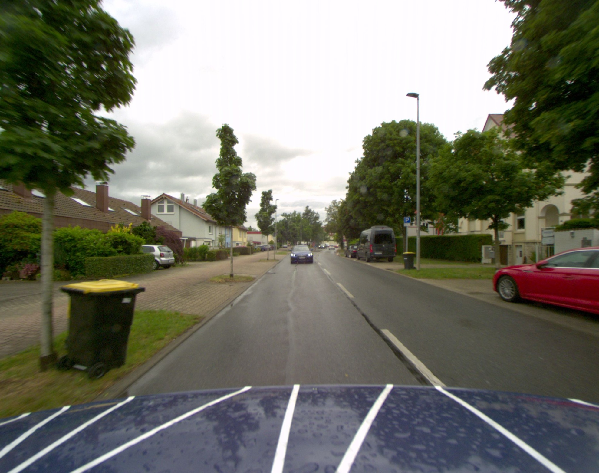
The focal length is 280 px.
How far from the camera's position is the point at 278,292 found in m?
9.61

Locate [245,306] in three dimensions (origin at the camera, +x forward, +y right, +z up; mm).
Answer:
(7561, -1536, -1945)

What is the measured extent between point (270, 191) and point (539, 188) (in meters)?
19.0

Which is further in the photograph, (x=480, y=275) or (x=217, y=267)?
(x=217, y=267)

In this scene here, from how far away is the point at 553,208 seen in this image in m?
24.4

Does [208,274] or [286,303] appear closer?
[286,303]

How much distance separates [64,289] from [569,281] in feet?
45.1

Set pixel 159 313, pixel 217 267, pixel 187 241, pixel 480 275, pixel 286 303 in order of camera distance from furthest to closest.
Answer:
1. pixel 187 241
2. pixel 217 267
3. pixel 480 275
4. pixel 286 303
5. pixel 159 313

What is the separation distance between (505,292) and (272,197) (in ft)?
69.4

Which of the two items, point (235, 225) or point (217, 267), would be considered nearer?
point (235, 225)

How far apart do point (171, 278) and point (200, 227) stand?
27631mm

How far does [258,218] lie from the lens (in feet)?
83.6

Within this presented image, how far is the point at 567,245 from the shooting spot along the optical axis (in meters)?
14.2

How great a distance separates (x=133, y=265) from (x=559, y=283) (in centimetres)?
1424

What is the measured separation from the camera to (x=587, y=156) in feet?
17.8

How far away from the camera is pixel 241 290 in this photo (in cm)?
984

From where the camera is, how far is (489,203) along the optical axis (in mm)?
11486

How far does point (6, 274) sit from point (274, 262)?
1652 centimetres

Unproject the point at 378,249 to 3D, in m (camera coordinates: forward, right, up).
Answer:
(20.27, 5.76, -0.97)

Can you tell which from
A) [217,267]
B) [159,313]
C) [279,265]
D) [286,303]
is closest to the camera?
[159,313]

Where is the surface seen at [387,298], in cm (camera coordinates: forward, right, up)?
(812, 258, -183)

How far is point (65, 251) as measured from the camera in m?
11.1

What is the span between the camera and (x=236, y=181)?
1097 centimetres
